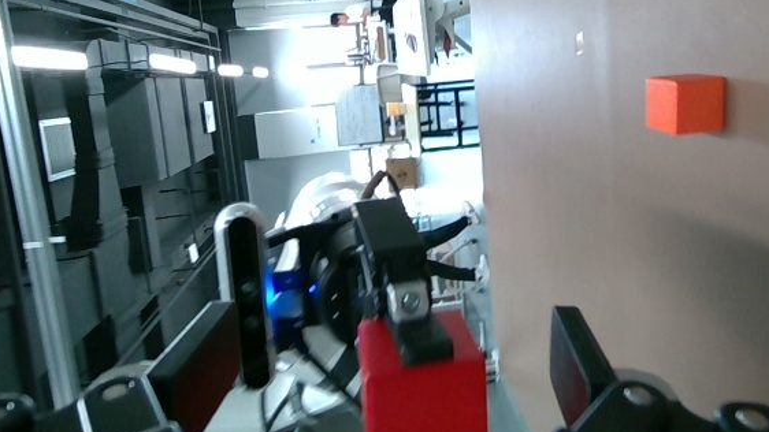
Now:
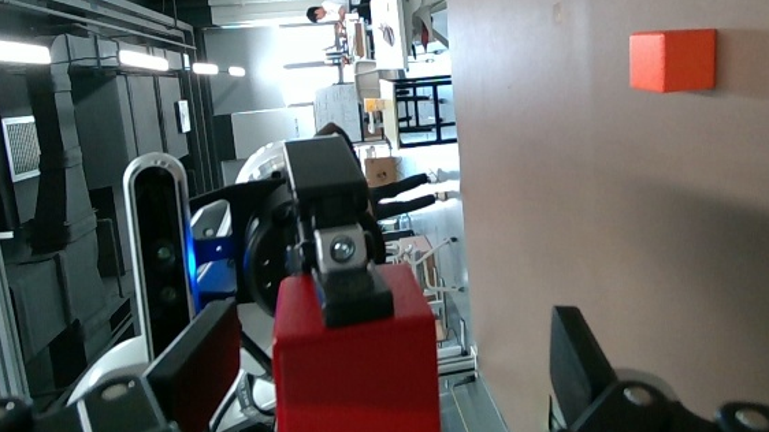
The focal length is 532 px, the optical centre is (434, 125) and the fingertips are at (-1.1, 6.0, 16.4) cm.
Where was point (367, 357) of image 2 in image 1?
[433, 390]
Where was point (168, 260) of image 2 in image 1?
[251, 293]
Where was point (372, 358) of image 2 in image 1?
[437, 391]
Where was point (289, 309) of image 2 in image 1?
[371, 350]
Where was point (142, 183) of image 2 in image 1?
[234, 231]
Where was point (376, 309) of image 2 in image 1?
[440, 353]
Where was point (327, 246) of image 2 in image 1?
[399, 300]
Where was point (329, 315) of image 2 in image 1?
[404, 356]
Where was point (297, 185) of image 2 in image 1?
[372, 246]
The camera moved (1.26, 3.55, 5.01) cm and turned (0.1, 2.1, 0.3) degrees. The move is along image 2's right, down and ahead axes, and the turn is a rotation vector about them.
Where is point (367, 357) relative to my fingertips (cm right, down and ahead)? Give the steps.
In image 1: (433, 390)
Lens distortion: small
Corrected for the turn = (433, 390) rotated by (-0.1, -2.1, -0.3) degrees = (415, 391)
Parallax in x = 415 - 367 = 48 px
Pixels from centre = 415 - 434 = -19 px
Depth = (focal length * move right - pixels from centre * move ahead) / parallax = (532 * 1.26 - (-19) * 5.01) / 48 = (670.32 - (-95.19)) / 48 = 765.51 / 48 = 15.9 cm
Right of the camera = (x - centre x) * depth / focal length = (367 - 434) * 15.9 / 532 = -2.0 cm
Down from the camera = (y - centre y) * depth / focal length = (357 - 125) * 15.9 / 532 = 6.9 cm
From the fingertips = (right, down, depth) - fingertips = (-2.0, 6.9, 15.9) - (-1.1, 6.0, 16.4) = (-0.9, 0.9, -0.5) cm
Between the fingers? yes
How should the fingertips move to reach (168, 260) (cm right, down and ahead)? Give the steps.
In image 1: (251, 293)
Lens distortion: small
Corrected for the turn = (251, 293) rotated by (-0.1, -2.1, -0.3) degrees = (230, 297)
Parallax in x = 230 - 168 = 62 px
Pixels from centre = 230 - 434 = -204 px
Depth = (focal length * move right - pixels from centre * move ahead) / parallax = (532 * 1.26 - (-204) * 5.01) / 62 = (670.32 - (-1022.04)) / 62 = 1692.36 / 62 = 27.3 cm
Right of the camera ~ -13.8 cm
Down from the camera ~ 7.0 cm
From the fingertips = (right, down, depth) - fingertips = (-13.8, 7.0, 27.3) - (-1.1, 6.0, 16.4) = (-12.7, 1.0, 10.9) cm
Between the fingers? no
